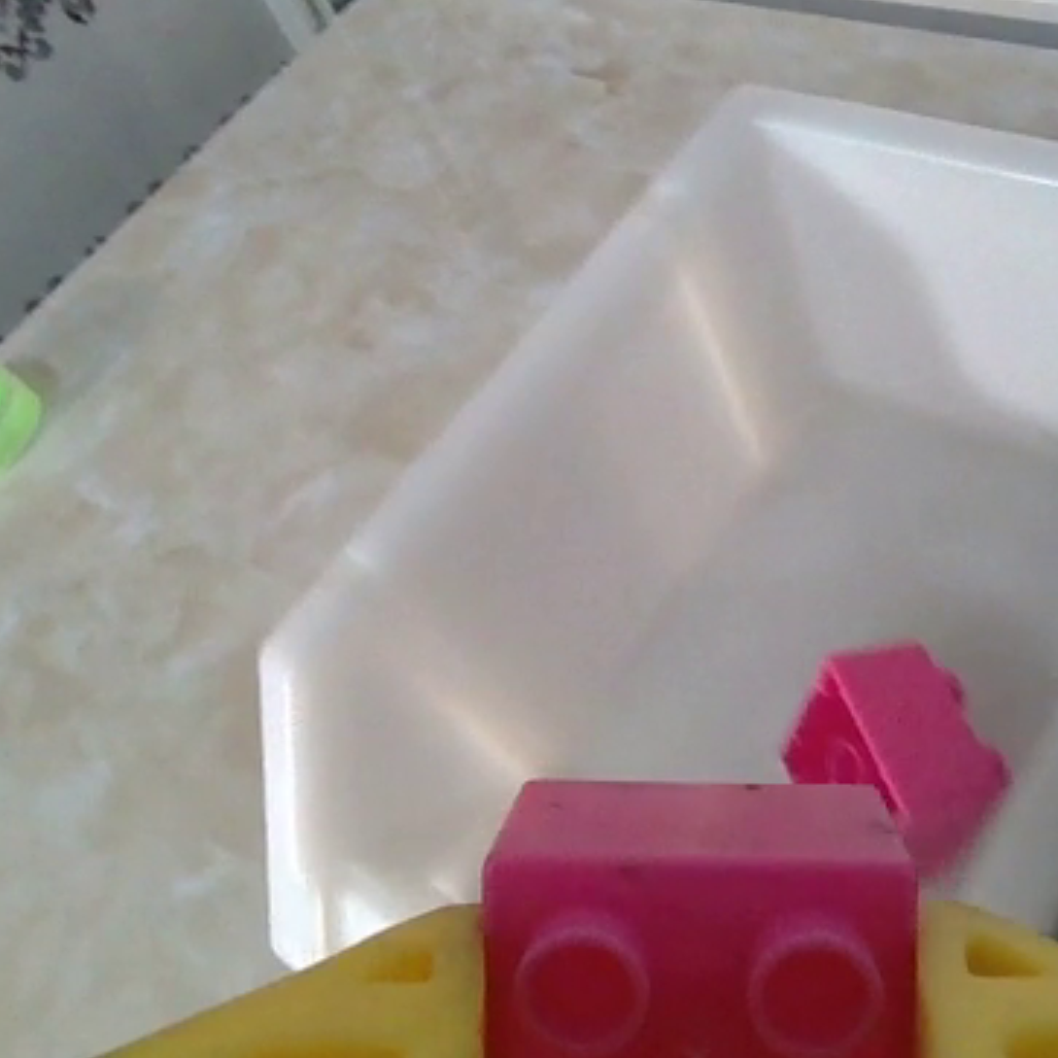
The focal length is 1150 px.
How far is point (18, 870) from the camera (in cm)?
27.2
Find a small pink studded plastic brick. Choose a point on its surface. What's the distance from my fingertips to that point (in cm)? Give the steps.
Where the fingertips would meet: pixel (673, 973), depth ≈ 9.3 cm
Small pink studded plastic brick: pixel (700, 948), depth ≈ 7.7 cm
Forward = object depth − fingertip depth = 7.7 − 9.3 = -1.6 cm
Right of the fingertips ≈ 0.2 cm
Down from the fingertips ≈ -0.8 cm
Total distance = √(forward² + right² + down²) = √((-1.6)² + 0.2² + (-0.8)²) = 1.8 cm
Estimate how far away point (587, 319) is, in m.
0.20
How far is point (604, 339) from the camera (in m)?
0.21
